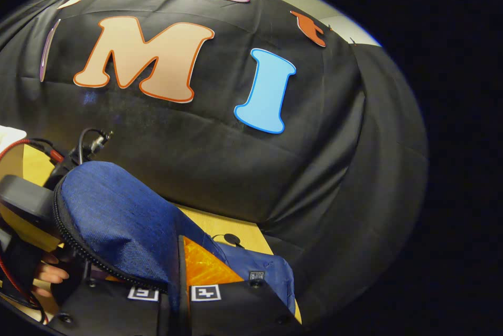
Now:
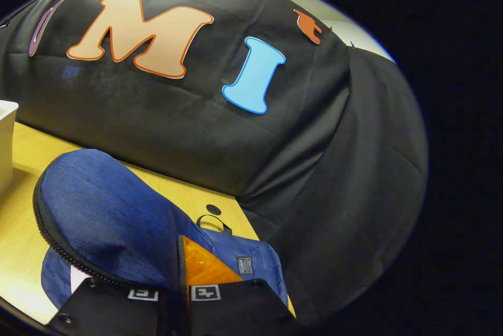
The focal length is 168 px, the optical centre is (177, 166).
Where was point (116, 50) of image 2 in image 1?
[121, 75]
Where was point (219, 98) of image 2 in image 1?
[232, 120]
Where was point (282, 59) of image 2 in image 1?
[292, 69]
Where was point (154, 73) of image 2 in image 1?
[161, 99]
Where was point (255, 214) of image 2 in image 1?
[278, 238]
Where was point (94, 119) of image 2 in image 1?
[106, 148]
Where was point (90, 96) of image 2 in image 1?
[101, 125]
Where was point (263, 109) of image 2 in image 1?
[280, 127]
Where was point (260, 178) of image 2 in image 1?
[283, 202]
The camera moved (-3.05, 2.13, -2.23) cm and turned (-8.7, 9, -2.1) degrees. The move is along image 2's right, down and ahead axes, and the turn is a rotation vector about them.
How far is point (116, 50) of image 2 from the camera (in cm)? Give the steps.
Same point in image 1: (121, 75)
Lens distortion: too large to triangulate
Depth by eye ≈ 33.0 cm
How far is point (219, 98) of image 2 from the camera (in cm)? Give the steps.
Same point in image 1: (232, 120)
Lens distortion: too large to triangulate
Depth by eye ≈ 42.3 cm
